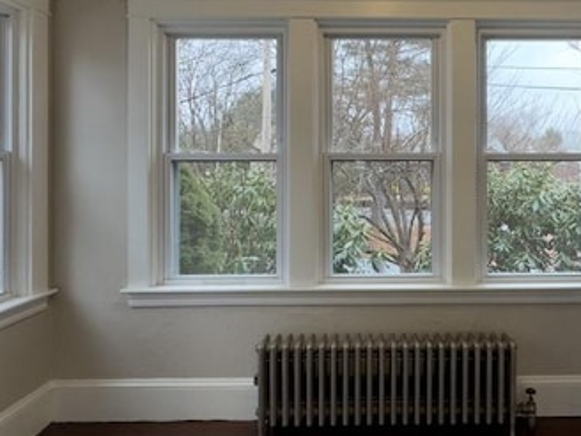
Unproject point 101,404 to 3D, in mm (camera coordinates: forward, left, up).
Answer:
(3213, 941, -956)

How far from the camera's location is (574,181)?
2876mm

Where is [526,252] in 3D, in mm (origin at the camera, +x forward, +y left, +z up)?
(2927, -1277, -189)

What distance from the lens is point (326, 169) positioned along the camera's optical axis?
302 centimetres

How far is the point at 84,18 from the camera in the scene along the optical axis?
310 cm

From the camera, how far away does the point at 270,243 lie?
3135mm

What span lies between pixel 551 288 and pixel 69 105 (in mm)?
2656

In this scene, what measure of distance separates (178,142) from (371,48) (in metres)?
1.14

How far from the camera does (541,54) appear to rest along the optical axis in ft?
9.39

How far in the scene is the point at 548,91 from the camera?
286 cm

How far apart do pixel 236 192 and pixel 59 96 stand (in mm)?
1005

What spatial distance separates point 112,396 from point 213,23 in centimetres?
200

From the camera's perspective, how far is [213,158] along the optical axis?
3.11 metres

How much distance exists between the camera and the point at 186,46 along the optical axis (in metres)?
3.13

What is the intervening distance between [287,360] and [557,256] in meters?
1.52

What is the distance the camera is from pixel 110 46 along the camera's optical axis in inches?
122

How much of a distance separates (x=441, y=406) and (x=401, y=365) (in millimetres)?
272

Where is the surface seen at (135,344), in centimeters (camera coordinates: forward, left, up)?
(318, 77, -65)
